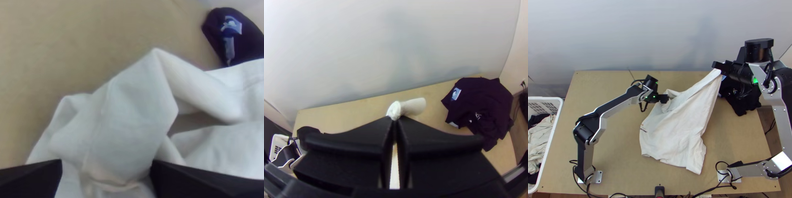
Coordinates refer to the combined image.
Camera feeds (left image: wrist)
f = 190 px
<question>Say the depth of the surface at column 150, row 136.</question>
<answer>10.8 cm.</answer>
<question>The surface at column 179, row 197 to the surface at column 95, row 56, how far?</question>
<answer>17.2 cm.</answer>
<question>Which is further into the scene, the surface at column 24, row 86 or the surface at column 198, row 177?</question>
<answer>The surface at column 24, row 86.</answer>
